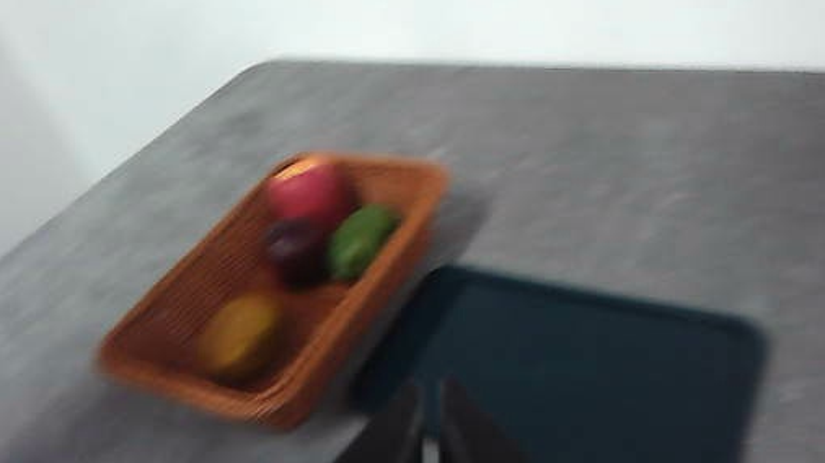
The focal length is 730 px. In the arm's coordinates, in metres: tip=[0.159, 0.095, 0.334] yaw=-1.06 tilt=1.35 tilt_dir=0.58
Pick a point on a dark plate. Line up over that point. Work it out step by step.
Dark plate: pixel (594, 395)
Spot straight below the gripper: below the picture
Offset right in the picture ≈ 0.033 m
Offset up in the picture ≈ 0.261 m
Picture right, in the arm's axes = (cos(yaw), sin(yaw)) = (cos(-1.06), sin(-1.06)) = (0.489, -0.872)
Picture up, in the arm's axes = (-sin(yaw), cos(yaw)) = (0.872, 0.489)
Move = offset right × picture right + offset up × picture up = 0.033 × (0.489, -0.872) + 0.261 × (0.872, 0.489) = (0.244, 0.099) m
Target = tip + move = (0.159, 0.095) + (0.244, 0.099) = (0.403, 0.194) m
Distance to move = √(0.244² + 0.099²) = 0.263 m
Lined up already (within 0.02 m)? 0.263 ≥ 0.02, so no
